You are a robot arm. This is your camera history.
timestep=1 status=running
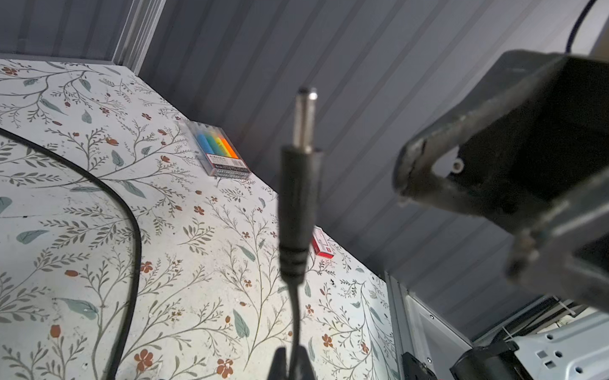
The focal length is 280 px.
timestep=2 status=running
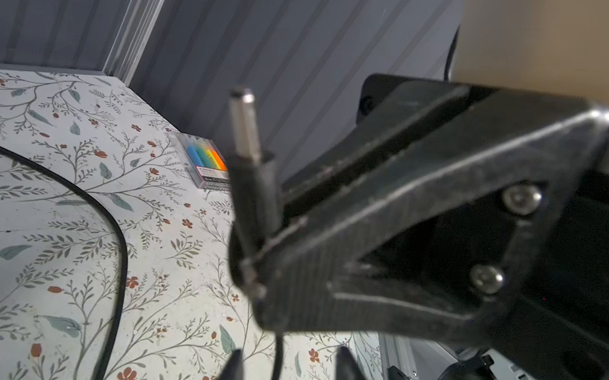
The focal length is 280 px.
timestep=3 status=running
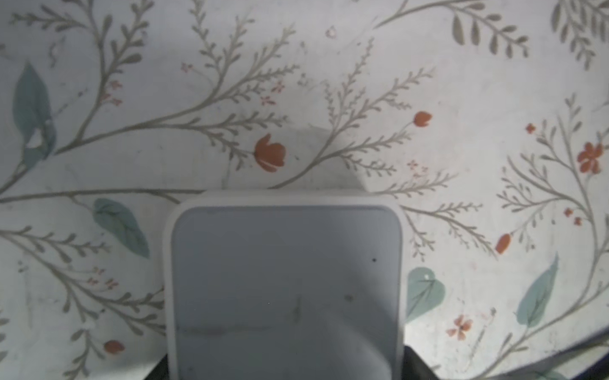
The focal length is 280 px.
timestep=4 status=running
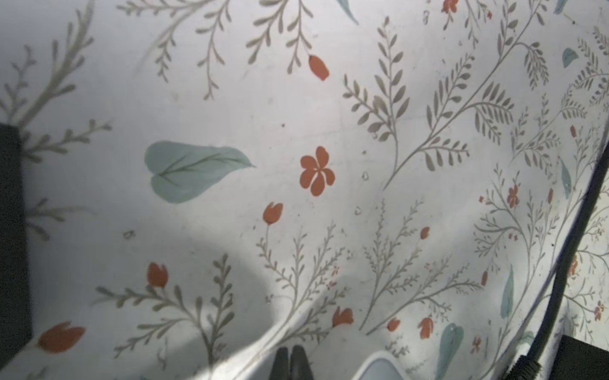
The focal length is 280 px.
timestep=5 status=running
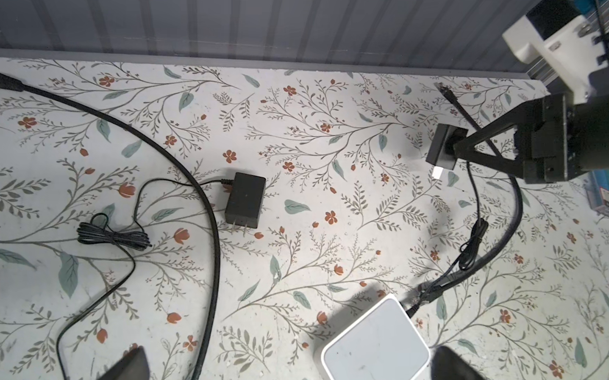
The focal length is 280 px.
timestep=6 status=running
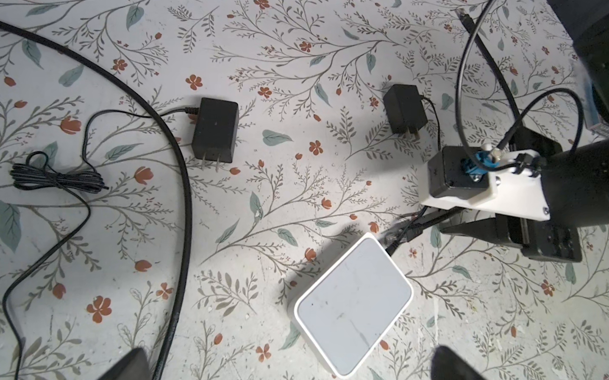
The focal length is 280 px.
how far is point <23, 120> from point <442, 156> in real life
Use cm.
33.9 cm
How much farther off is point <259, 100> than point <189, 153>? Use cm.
4.6 cm
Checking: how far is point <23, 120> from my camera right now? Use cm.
23.1 cm
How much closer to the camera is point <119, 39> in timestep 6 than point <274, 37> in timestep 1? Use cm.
27.6 cm
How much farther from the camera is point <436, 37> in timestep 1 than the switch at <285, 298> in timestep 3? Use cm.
44.0 cm
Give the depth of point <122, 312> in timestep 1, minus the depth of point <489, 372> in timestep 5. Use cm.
-7.8 cm
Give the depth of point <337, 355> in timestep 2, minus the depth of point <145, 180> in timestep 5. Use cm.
-21.4 cm
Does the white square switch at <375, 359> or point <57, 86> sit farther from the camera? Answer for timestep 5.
point <57, 86>
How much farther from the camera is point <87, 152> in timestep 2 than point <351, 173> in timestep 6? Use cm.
5.6 cm
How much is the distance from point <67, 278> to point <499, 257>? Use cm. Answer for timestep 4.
21.2 cm
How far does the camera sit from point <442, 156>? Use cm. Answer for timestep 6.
21.2 cm
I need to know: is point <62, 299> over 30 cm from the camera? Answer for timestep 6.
nope
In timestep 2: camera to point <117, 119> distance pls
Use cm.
47.4 cm
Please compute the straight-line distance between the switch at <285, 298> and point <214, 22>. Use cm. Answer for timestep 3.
8.3 cm
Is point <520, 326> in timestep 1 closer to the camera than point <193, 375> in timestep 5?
nope
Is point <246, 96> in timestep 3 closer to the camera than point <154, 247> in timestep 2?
yep
